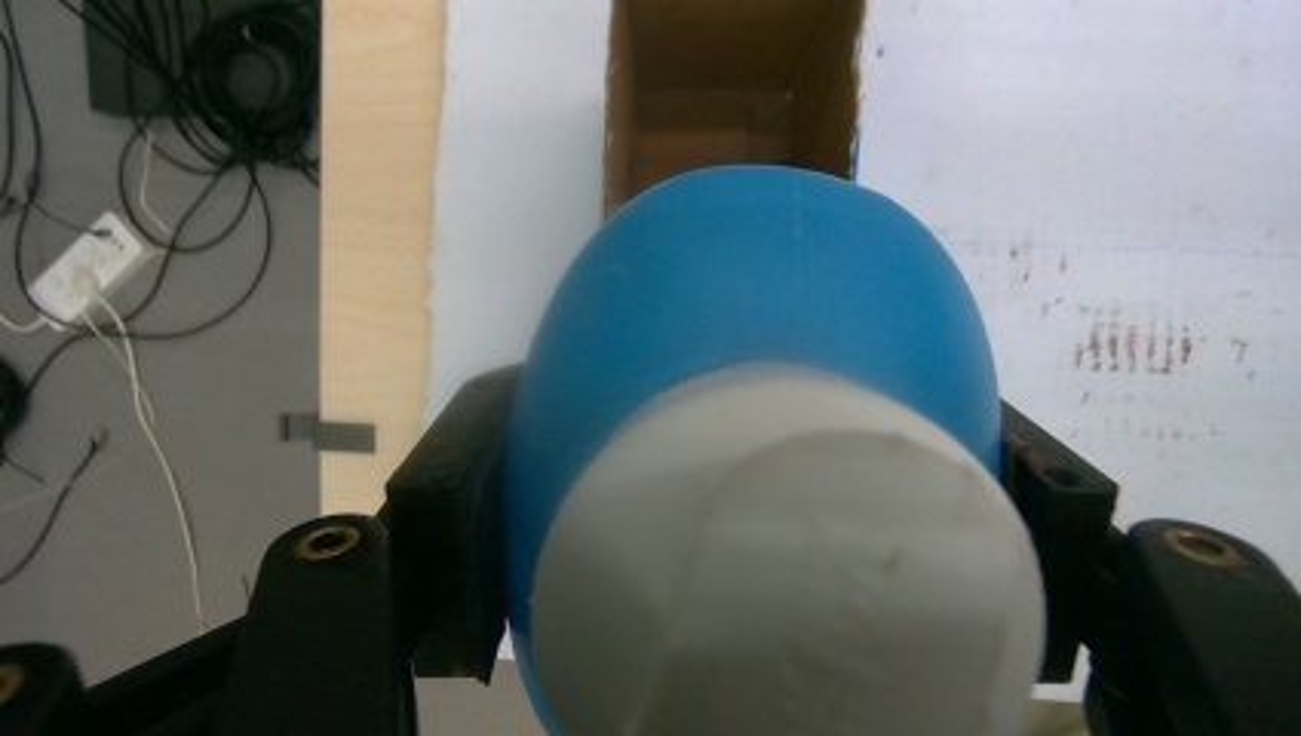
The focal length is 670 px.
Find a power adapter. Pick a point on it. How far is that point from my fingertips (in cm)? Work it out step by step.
Where the fingertips would meet: pixel (708, 413), depth ≈ 11.4 cm
Power adapter: pixel (84, 274), depth ≈ 111.8 cm
Ahead = object depth - fingertip depth = 111.8 - 11.4 = 100.4 cm
Right of the fingertips ≈ -97.0 cm
Down from the fingertips ≈ -16.8 cm
Total distance = √(ahead² + right² + down²) = √(100.4² + (-97.0)² + (-16.8)²) = 140.6 cm
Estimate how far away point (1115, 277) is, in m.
0.42
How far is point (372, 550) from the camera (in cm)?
6.7
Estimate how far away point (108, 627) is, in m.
1.20
